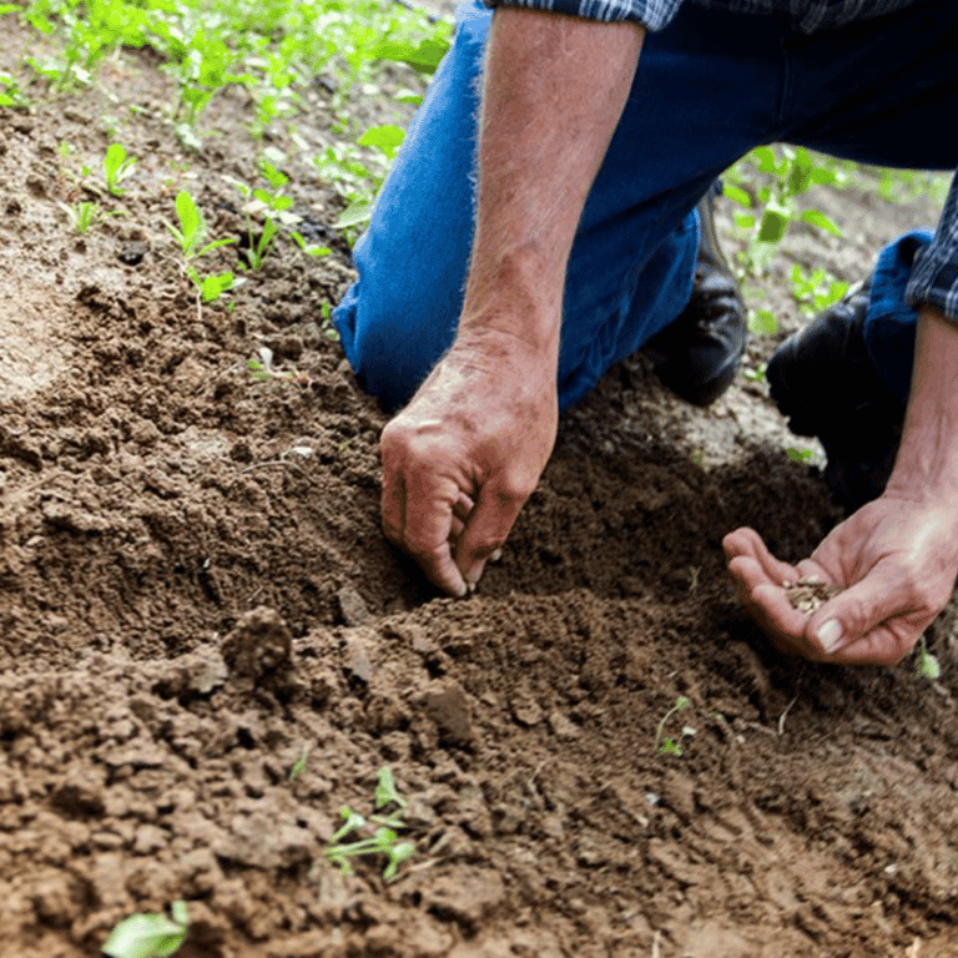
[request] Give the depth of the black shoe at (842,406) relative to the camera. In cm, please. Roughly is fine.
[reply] 138 cm
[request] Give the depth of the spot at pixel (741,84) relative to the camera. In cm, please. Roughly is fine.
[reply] 120 cm
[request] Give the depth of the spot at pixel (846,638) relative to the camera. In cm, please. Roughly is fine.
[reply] 106 cm
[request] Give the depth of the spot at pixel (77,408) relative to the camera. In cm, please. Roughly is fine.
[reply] 111 cm
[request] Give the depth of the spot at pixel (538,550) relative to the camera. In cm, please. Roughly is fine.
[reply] 117 cm
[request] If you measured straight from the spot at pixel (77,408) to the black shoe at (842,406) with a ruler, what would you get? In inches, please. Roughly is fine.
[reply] 26 in
